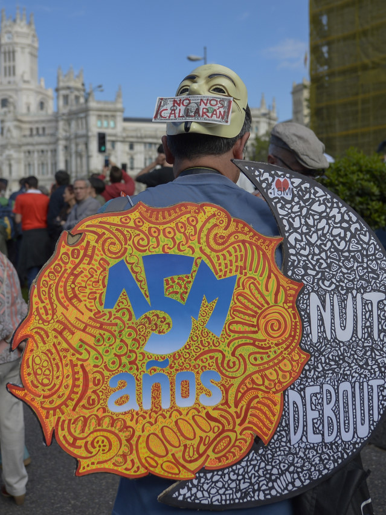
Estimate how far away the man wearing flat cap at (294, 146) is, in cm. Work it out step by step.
Edges: (269, 143), (329, 163)
Physical span ~ 33.9 cm
Apparent span = sqrt((329 - 269)**2 + (163 - 143)**2) = 63 px
Focal length ~ 610 px
Depth = focal length * physical span / apparent span = 610 * 33.9 / 63 = 328.2 cm
